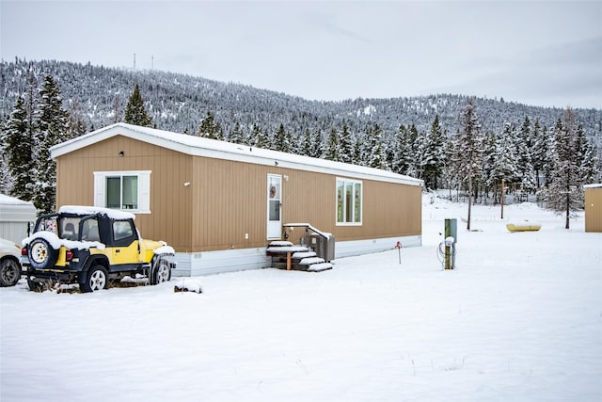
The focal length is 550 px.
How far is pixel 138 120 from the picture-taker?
43.4 metres

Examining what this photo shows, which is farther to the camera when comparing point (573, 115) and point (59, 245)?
point (573, 115)

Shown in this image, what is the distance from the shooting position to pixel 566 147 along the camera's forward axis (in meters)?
39.7

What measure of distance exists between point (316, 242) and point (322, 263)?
0.91 metres

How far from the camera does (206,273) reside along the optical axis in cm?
1338

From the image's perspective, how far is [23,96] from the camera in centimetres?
3444

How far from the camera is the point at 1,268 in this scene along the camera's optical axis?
11.1m

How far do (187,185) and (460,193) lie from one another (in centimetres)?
6596

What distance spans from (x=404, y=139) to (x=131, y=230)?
6330 cm

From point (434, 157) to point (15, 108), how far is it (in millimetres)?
50848

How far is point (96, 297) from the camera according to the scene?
390 inches

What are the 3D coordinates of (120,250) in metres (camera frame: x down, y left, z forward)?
(0.99, 3.57, 10.92)

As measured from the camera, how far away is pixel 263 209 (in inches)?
607

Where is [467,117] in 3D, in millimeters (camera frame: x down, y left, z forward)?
(-6245, -12384, 41156)

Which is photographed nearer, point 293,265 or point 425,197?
point 293,265

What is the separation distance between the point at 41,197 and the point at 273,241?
19684 millimetres

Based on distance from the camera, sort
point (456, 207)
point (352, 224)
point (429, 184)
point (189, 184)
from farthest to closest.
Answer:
point (429, 184) > point (456, 207) > point (352, 224) > point (189, 184)

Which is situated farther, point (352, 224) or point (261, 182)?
point (352, 224)

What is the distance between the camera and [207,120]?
2093 inches

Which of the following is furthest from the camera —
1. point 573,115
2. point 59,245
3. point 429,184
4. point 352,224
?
point 429,184

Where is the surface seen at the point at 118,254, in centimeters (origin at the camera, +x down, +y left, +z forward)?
(106, 359, 1088)

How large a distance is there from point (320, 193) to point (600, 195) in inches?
951

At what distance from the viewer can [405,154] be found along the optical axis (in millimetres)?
71125
